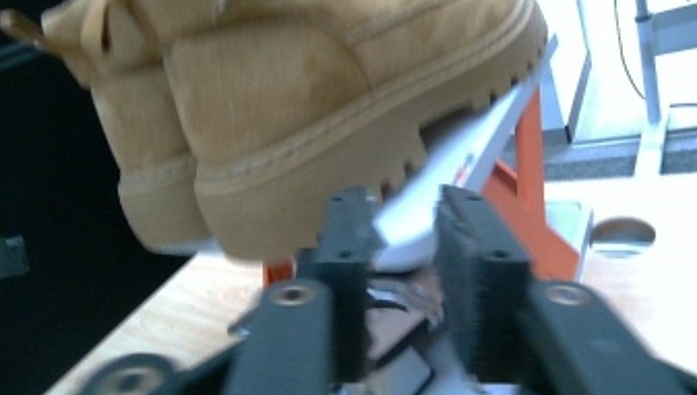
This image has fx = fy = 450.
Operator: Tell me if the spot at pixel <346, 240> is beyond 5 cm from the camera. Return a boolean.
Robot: True
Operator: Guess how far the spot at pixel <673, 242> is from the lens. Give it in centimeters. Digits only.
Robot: 33.2
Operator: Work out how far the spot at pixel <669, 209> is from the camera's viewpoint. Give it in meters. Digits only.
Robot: 0.362
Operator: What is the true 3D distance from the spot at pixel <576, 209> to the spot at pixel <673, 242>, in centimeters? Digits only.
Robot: 8.3
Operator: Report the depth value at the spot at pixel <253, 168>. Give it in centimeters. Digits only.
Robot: 21.0
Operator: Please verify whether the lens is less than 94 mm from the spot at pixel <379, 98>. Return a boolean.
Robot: False
